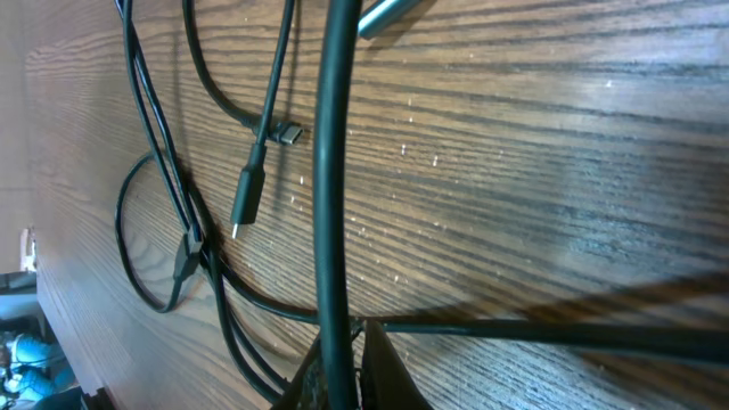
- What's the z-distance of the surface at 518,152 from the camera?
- The camera is 10.1 cm from the surface at 518,152.
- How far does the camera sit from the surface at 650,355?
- About 8.4 cm from the camera.
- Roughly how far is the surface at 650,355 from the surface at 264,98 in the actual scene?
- I'd say 16.7 cm.
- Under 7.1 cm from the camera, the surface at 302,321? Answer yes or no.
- No.
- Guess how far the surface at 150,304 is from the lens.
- Close to 28.2 cm.
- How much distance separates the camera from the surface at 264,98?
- Close to 17.4 cm.
